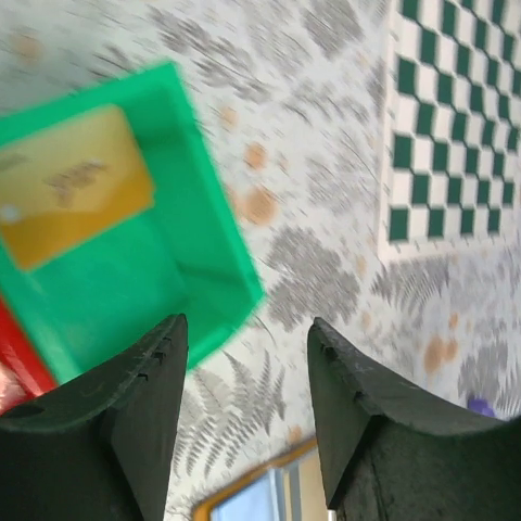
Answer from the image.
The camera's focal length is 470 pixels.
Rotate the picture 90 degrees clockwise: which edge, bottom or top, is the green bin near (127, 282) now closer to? top
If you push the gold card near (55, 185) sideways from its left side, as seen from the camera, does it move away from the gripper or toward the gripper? toward the gripper
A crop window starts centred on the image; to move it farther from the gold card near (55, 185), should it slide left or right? right
